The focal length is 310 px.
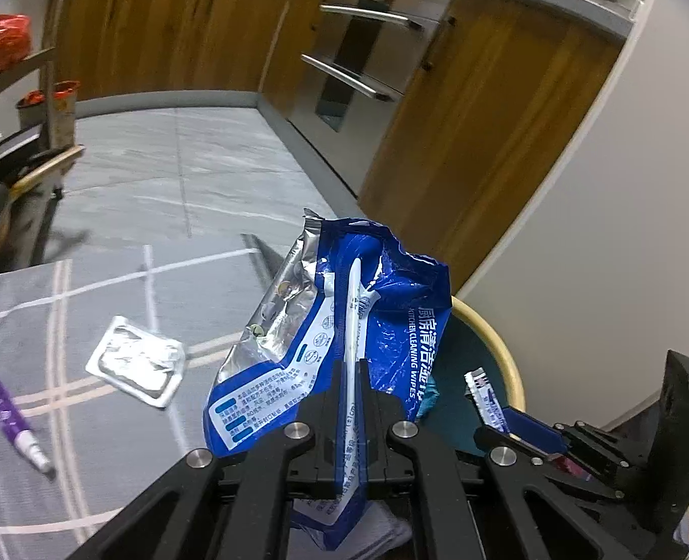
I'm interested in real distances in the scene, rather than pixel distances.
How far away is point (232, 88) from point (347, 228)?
1618 mm

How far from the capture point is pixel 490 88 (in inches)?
17.48

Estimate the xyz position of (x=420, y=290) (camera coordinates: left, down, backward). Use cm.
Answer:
(-3.7, 0.5, -14.8)

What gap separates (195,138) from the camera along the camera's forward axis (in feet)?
3.467

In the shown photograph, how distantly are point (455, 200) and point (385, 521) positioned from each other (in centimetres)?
54.7

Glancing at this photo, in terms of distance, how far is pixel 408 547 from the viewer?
12.99 inches

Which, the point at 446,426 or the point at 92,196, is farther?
the point at 92,196

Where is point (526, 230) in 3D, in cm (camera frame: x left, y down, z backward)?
(-23.9, -6.9, -35.3)

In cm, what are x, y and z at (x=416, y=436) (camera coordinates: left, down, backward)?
(-1.9, 4.1, -7.3)

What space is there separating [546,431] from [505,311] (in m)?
0.259

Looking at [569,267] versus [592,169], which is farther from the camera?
[569,267]

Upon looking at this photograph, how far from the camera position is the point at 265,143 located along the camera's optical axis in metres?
1.179

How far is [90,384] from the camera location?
8.16 inches

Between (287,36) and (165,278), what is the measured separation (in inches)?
53.29

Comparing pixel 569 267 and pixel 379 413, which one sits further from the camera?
pixel 569 267

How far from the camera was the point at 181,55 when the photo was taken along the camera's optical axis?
3.374ft

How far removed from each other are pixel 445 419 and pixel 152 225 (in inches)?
30.81

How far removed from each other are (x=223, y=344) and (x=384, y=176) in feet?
1.919

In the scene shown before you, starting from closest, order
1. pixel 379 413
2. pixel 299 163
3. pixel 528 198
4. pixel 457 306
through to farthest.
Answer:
pixel 379 413
pixel 457 306
pixel 528 198
pixel 299 163

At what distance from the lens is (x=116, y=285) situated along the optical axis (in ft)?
0.944

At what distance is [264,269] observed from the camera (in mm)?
376

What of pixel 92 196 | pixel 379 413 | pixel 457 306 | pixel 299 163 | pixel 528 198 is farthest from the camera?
pixel 299 163

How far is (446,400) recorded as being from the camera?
0.446m
